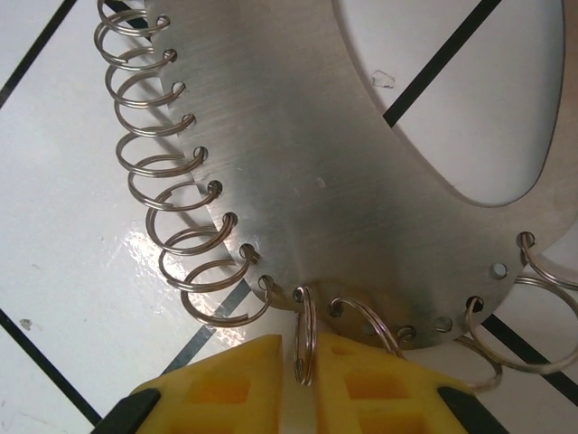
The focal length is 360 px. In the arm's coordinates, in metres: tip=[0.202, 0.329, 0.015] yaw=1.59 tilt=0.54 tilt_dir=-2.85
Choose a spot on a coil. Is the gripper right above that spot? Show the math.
Coil: pixel (117, 23)
Going straight down, the gripper lands at: (297, 350)
Offset right in the image ≈ -0.052 m
Offset up in the image ≈ 0.096 m
Image right, in the arm's axes = (cos(yaw), sin(yaw)) = (cos(1.59), sin(1.59)) = (-0.019, 1.000)
Image up, in the arm's axes = (-sin(yaw), cos(yaw)) = (-1.000, -0.019)
Move = offset right × image right + offset up × image up = -0.052 × (-0.019, 1.000) + 0.096 × (-1.000, -0.019) = (-0.095, -0.054) m
Goal = tip + move = (0.202, 0.329) + (-0.095, -0.054) = (0.107, 0.275) m
Distance to move = √((-0.095)² + (-0.054)²) = 0.109 m
Lined up (within 0.02 m)? 0.109 ≥ 0.02, so no
